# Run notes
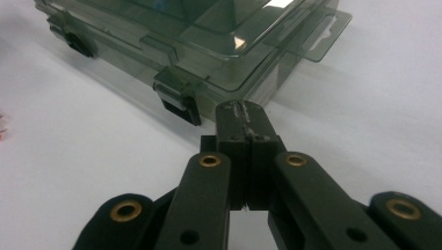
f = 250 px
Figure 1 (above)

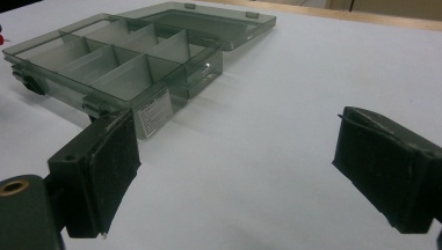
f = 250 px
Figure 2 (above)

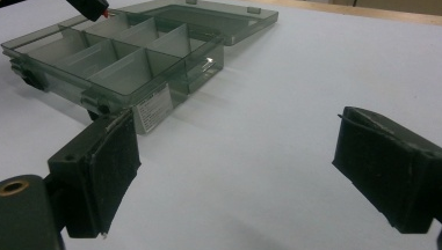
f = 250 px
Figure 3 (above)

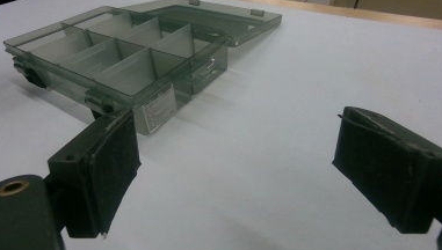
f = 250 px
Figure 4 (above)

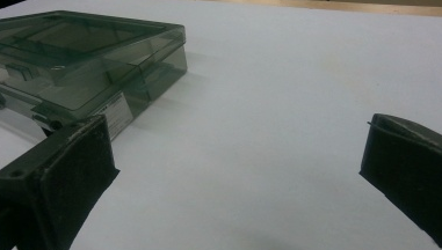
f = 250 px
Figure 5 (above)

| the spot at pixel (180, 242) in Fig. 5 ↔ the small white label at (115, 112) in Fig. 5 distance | 11.2 centimetres |
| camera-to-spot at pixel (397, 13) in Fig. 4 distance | 128.3 centimetres |
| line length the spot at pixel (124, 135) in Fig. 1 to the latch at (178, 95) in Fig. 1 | 5.4 centimetres |
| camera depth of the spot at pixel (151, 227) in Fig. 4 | 14.9 centimetres |
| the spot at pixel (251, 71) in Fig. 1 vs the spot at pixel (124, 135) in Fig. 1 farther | The spot at pixel (124, 135) in Fig. 1 |
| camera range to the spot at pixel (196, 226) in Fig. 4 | 14.9 centimetres |
